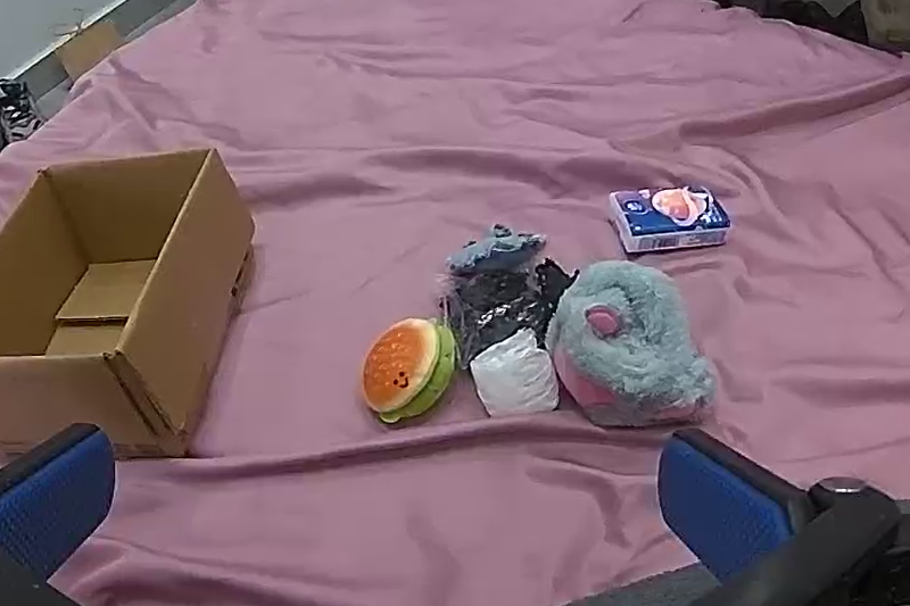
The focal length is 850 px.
### If the tissue pack were pushed straight away from the hamburger plush, which way would it move from the camera's view, left or right?
right

### After an up-down flip of the picture, where would the grey-and-pink fluffy toy sit relative to the hamburger plush: left or right?
right

### Which border of the frame, right or left, lies nearest the tissue pack?
right

### If the camera had to dodge the grey-and-pink fluffy toy, which way should it dodge, right or left?
left

### Picture a shutter sliding up over the image from the bottom. Which gets covered first: the tissue pack or the grey-and-pink fluffy toy?
the grey-and-pink fluffy toy

